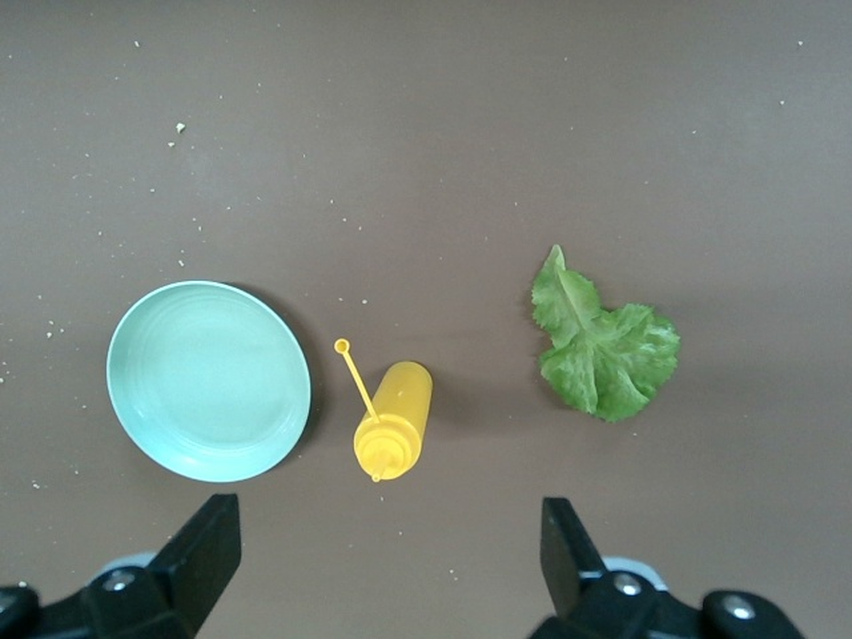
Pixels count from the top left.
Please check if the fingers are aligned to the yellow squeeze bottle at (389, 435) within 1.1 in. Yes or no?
No.
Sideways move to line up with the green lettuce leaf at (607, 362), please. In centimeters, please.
17.6 cm to the right to line up with the green lettuce leaf at (607, 362).
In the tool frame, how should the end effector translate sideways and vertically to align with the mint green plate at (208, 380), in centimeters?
Aligning the claw with the mint green plate at (208, 380) in the tool frame takes 20.2 cm to the left and 3.6 cm down.
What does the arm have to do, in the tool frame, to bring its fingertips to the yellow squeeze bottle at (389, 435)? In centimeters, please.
Measured from the fingertips in the tool frame, the yellow squeeze bottle at (389, 435) lies 1.4 cm to the left, 3.8 cm down and 18.0 cm forward.
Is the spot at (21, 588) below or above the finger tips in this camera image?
The spot at (21, 588) appears below the finger tips in the camera image.
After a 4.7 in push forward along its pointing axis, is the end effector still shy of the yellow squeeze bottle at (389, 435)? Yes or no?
Yes.
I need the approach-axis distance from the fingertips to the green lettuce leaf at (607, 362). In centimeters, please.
30.3 cm more.
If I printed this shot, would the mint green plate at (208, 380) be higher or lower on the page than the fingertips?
The mint green plate at (208, 380) is higher in the shot.
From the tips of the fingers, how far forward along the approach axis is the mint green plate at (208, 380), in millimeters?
339 mm forward.
